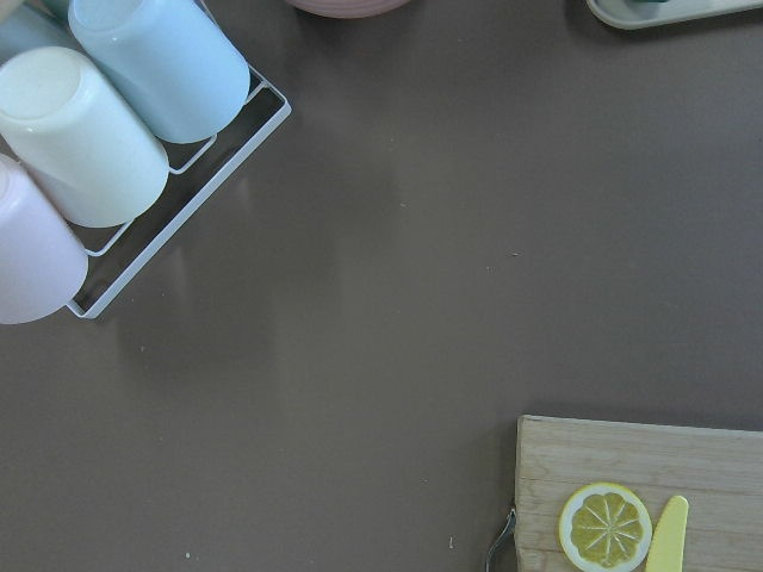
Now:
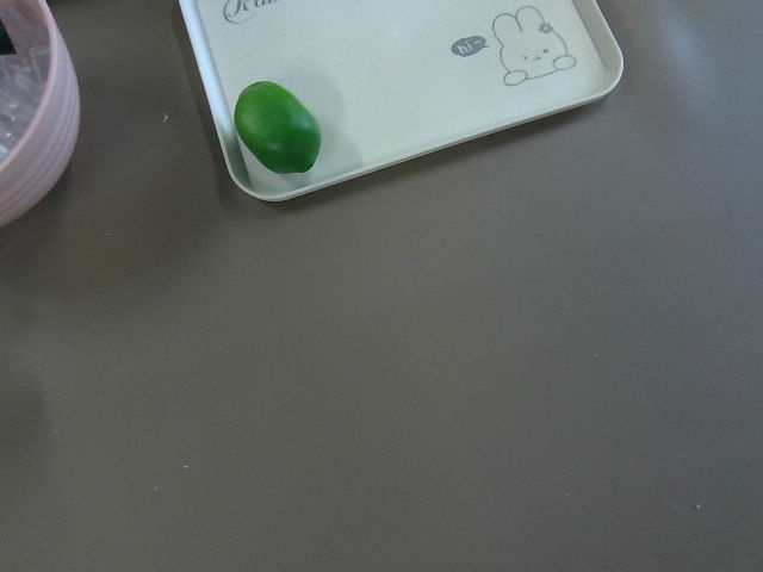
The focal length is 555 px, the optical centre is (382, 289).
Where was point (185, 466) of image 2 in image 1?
[513, 251]
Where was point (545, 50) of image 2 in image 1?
out of view
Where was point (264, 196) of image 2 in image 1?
[613, 19]
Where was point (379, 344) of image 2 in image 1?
[704, 176]
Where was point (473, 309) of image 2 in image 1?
out of view
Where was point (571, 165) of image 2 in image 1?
out of view
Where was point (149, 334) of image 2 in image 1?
[491, 133]
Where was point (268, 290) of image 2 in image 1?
[604, 111]
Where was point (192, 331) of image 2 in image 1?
[530, 137]
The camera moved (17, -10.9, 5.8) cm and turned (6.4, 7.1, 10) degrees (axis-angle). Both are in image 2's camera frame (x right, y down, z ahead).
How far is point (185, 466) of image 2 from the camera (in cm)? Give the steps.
Same point in image 1: (513, 251)
Lens distortion: small
Corrected for the turn = (513, 251) rotated by (-6.4, -7.1, -10) degrees = (439, 297)
Disparity in x = 439 - 185 = 254 px
Pixels from centre = 439 - 382 = 57 px
Depth = (focal length × move right - pixels from centre × move ahead) / disparity = (555 × 17 - 57 × 5.8) / 254 = (9435 - 330.6) / 254 = 9104.4 / 254 = 35.8 cm
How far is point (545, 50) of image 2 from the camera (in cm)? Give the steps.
Same point in image 1: out of view, so can't triangulate
Depth ≈ 43.4 cm
